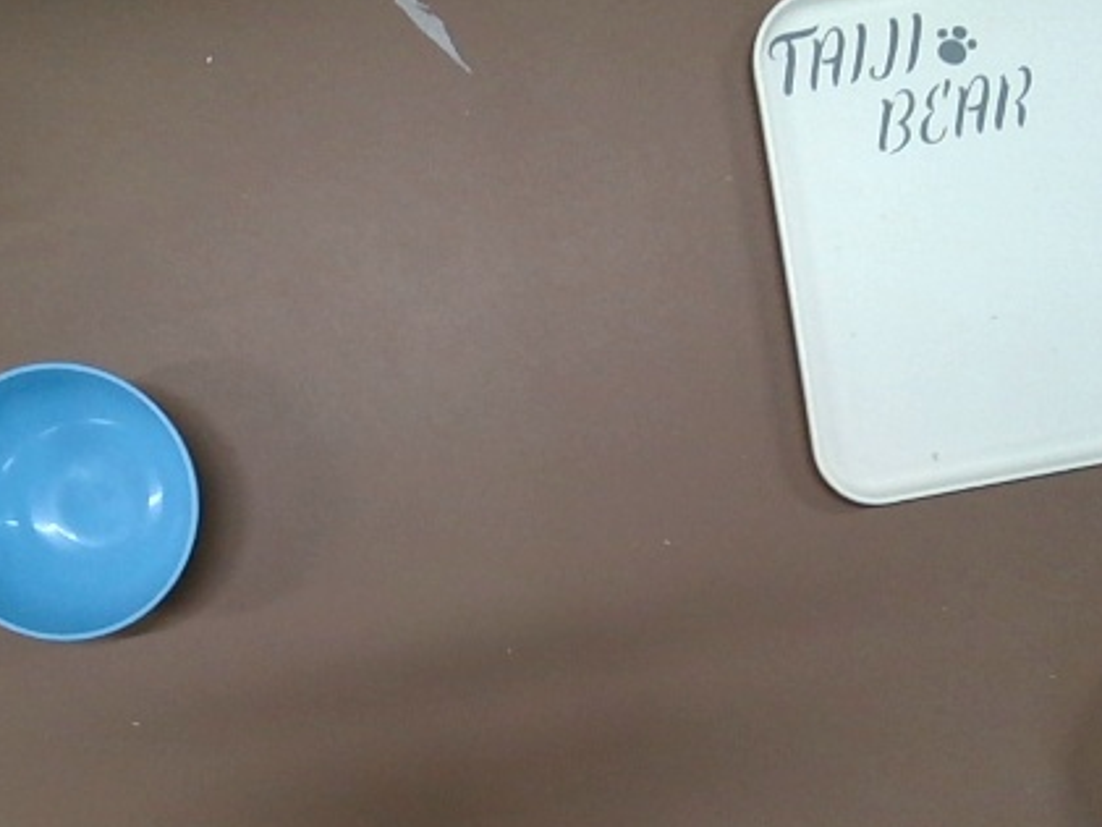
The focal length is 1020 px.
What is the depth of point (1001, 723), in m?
0.542
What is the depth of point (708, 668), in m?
0.540
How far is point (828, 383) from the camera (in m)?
0.528
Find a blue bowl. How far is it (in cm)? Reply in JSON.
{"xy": [64, 501], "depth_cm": 52.4}
